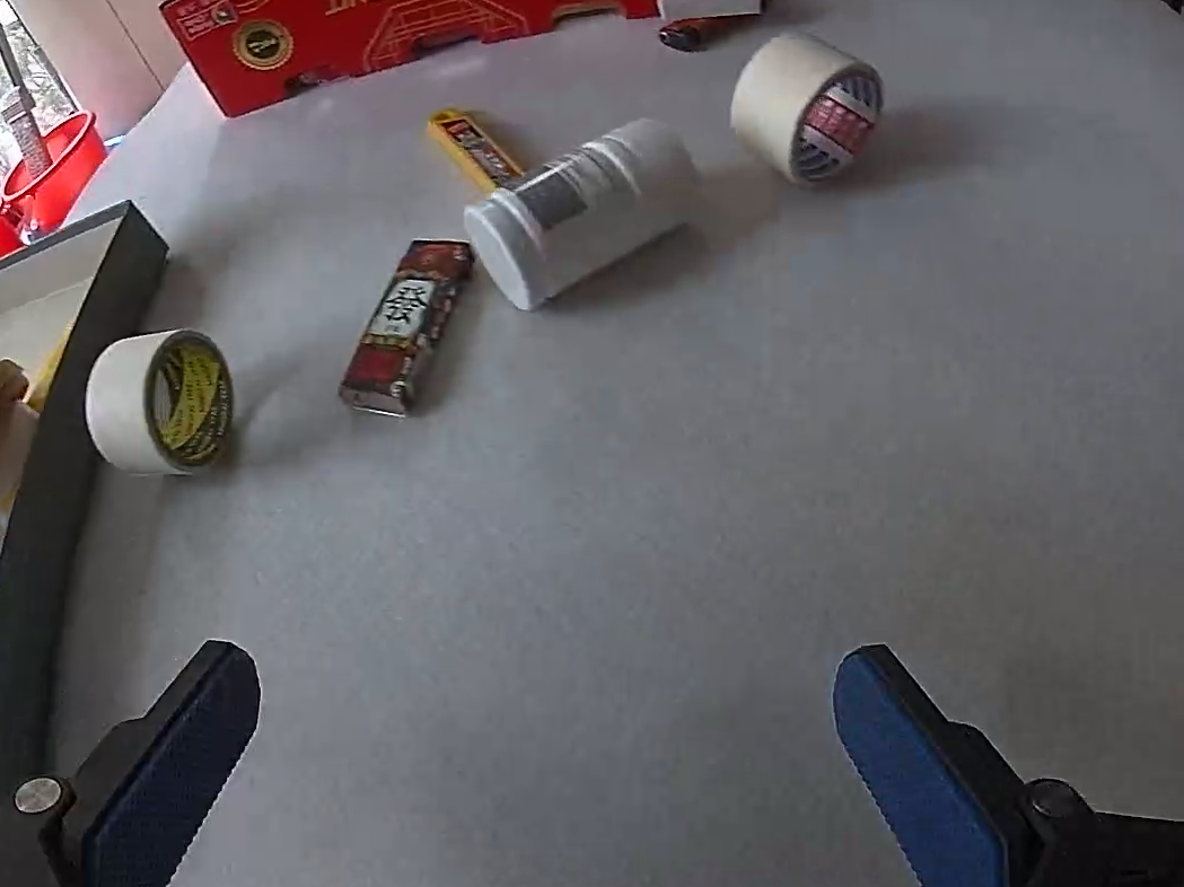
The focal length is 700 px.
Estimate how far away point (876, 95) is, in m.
0.21
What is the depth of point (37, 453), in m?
0.21
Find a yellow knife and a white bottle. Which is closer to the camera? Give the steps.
Yellow knife: at (475, 146), depth ≈ 26.8 cm
White bottle: at (582, 210), depth ≈ 19.9 cm
Depths: 19.9 < 26.8
Answer: white bottle
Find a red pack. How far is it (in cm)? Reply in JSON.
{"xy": [410, 328], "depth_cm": 22.1}
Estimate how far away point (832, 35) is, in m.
0.28
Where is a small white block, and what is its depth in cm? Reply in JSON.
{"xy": [707, 1], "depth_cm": 28.3}
